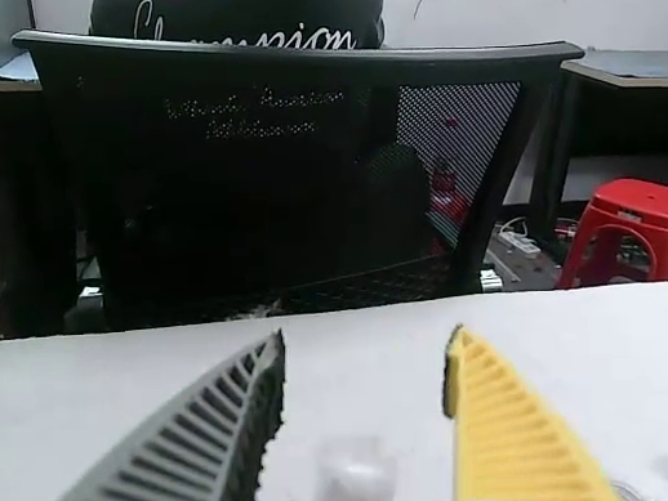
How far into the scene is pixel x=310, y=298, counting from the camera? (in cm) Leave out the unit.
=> 60.6
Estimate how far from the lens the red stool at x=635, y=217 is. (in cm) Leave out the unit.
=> 144.1
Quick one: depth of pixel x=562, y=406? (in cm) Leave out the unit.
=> 37.3
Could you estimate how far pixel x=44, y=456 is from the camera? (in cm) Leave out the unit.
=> 32.9
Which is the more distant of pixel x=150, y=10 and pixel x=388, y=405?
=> pixel x=150, y=10
